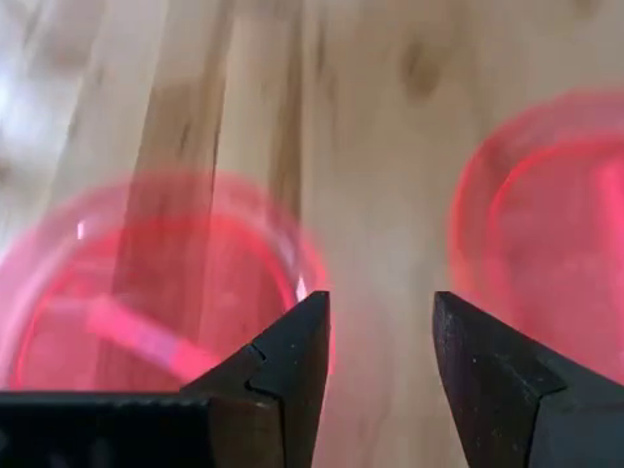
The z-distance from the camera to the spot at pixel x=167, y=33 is 27 cm.
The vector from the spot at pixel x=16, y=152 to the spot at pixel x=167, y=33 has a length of 11 cm.
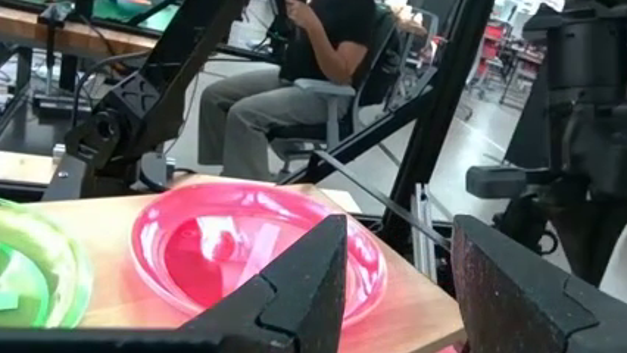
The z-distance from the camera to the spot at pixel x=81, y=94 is 256 cm.
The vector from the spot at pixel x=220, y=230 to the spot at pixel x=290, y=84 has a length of 169 cm.
